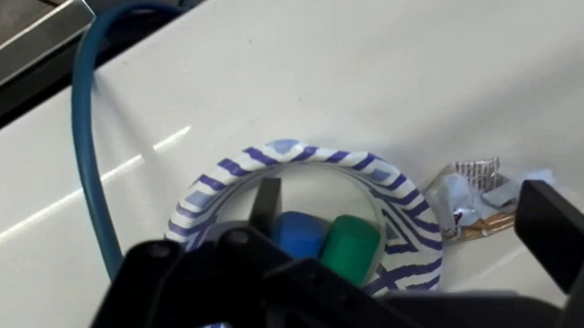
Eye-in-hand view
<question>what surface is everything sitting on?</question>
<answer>a shiny white tabletop</answer>
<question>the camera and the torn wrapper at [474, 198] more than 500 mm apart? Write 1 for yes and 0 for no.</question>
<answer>0</answer>
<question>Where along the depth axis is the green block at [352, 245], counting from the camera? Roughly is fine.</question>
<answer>249 mm</answer>
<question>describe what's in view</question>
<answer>A round dish with a purple-and-white patterned rim holds a blue block and a green block, partly hidden by the dark gripper. A crumpled wrapper lies to its right, and a blue cable or hose curves down the left side.</answer>
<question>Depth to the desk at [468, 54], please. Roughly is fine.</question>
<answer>228 mm</answer>
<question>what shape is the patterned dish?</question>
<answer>It's round, with a wide rim.</answer>
